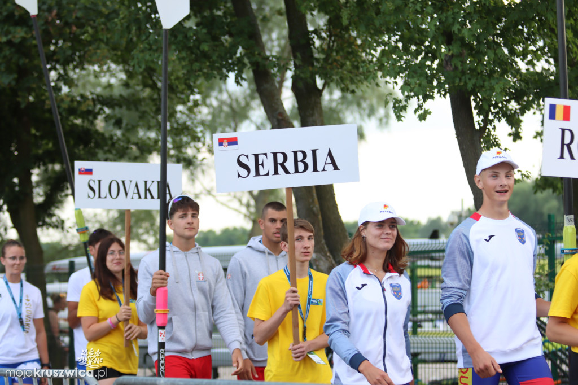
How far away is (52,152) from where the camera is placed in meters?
31.5

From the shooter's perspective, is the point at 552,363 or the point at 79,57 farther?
the point at 79,57

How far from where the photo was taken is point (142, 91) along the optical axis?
34094mm

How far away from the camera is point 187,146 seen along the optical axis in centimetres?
3334

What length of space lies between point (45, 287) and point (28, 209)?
6.62m

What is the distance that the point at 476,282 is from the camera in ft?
27.8

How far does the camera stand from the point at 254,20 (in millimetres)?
21984

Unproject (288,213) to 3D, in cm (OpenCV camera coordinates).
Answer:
(0, 15, 937)

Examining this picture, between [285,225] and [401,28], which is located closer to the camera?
[285,225]

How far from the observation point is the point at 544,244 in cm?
1802

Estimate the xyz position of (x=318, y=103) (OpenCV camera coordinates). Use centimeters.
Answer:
(47, -142, 2147)

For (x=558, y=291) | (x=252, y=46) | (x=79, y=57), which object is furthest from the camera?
(x=79, y=57)

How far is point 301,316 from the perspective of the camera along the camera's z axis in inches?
390

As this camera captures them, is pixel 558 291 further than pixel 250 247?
No

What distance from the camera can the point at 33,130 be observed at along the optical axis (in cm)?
3266

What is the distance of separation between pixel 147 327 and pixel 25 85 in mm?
16517

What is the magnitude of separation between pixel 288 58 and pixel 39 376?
1389cm

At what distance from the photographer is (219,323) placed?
11008 millimetres

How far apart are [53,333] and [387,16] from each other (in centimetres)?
1070

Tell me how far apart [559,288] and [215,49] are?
569 inches

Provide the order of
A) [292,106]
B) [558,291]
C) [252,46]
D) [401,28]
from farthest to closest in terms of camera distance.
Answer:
[292,106] → [252,46] → [401,28] → [558,291]

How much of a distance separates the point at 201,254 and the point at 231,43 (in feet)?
34.8

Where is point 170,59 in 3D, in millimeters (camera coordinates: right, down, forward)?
(-2303, -2576, 26297)
